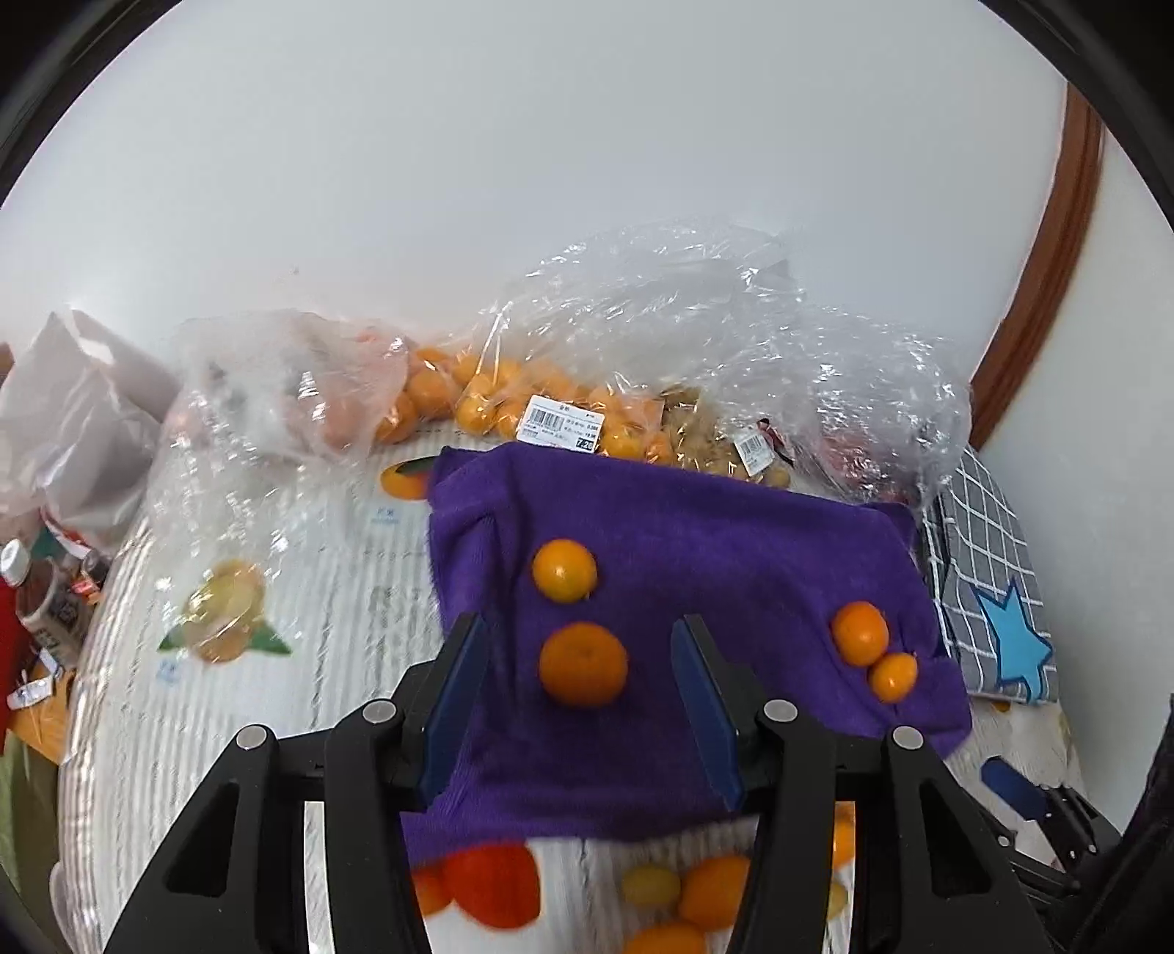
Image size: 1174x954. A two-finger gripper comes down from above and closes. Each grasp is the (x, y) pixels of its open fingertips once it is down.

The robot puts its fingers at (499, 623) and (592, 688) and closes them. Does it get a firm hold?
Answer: No

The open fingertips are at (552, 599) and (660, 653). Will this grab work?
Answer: No

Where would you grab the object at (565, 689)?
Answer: [[522, 644], [637, 704]]

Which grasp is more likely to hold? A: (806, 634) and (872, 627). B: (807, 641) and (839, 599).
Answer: A

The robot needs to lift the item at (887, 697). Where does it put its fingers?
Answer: [[831, 610], [902, 706]]

